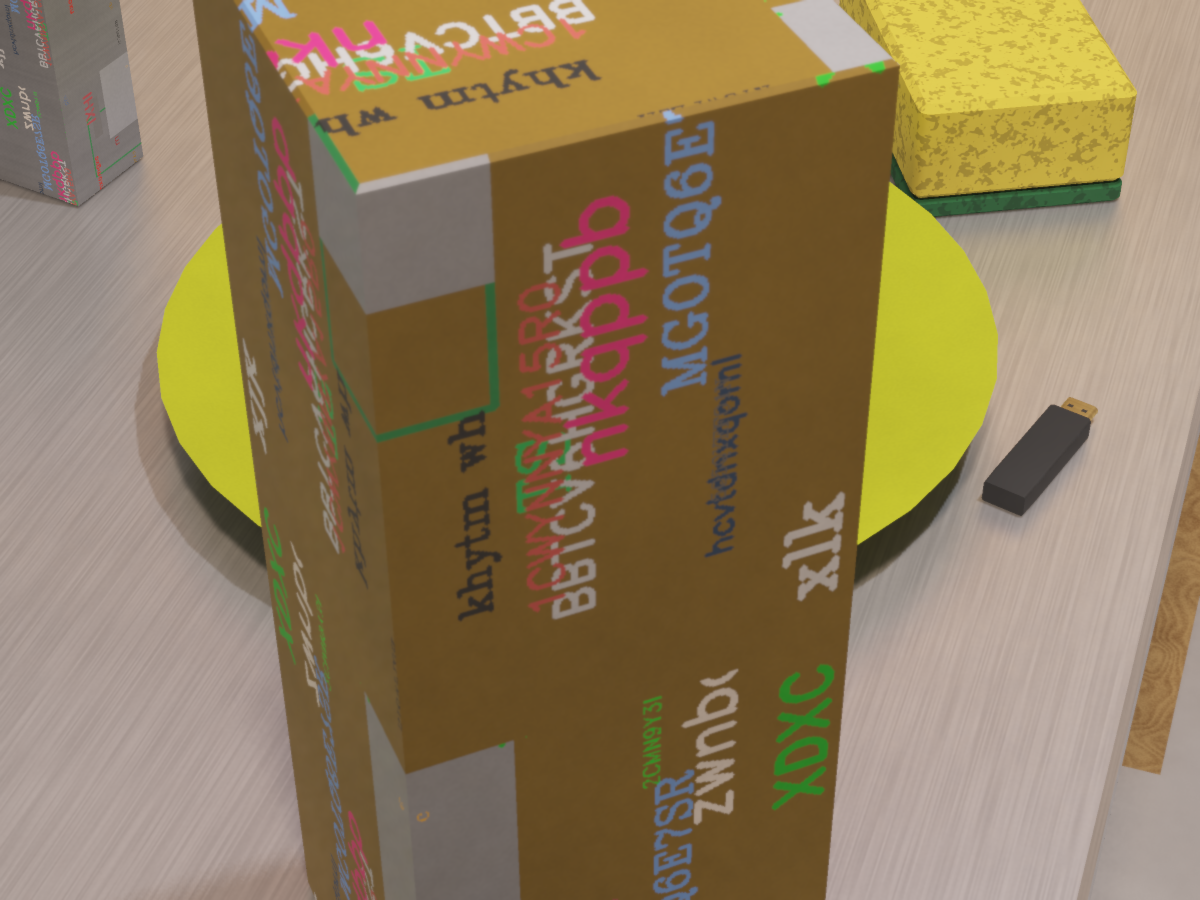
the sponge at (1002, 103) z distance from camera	61.9 centimetres
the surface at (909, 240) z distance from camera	60.4 centimetres
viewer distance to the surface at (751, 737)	36.7 centimetres
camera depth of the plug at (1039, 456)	55.2 centimetres
